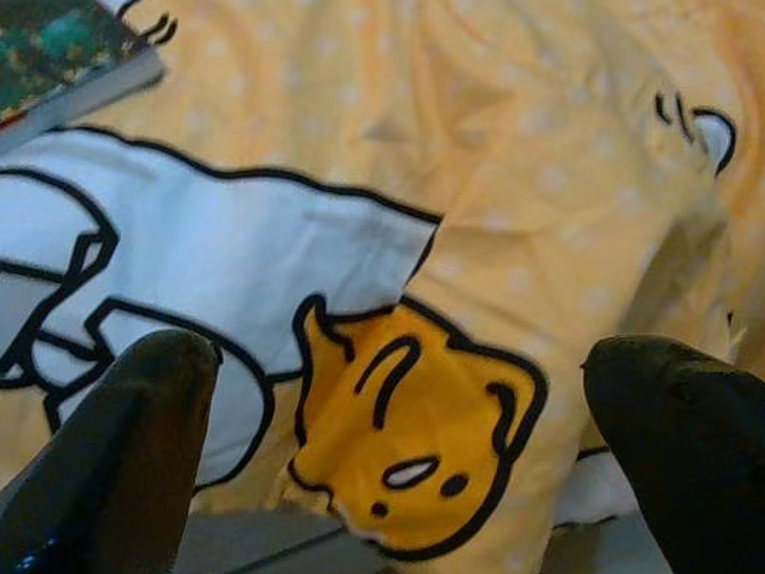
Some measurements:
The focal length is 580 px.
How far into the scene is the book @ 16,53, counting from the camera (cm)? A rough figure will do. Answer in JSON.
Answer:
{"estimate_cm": 28}
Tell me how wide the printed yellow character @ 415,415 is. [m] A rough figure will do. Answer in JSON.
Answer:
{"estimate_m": 0.10}
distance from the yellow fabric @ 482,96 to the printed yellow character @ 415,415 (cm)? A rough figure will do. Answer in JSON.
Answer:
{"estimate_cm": 14}
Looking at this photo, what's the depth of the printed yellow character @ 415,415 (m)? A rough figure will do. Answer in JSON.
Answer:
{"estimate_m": 0.25}
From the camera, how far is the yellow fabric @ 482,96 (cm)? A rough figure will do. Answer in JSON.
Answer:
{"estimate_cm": 26}
